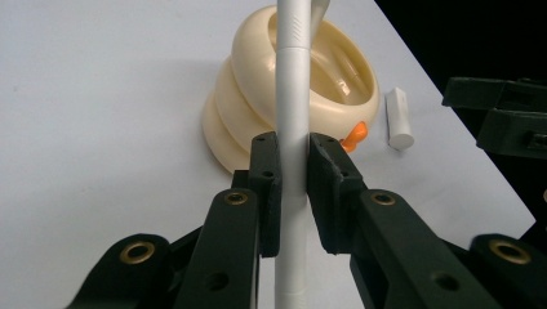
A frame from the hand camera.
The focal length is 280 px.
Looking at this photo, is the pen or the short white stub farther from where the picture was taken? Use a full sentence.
Measured from the camera, the farther of the pen and the short white stub is the short white stub.
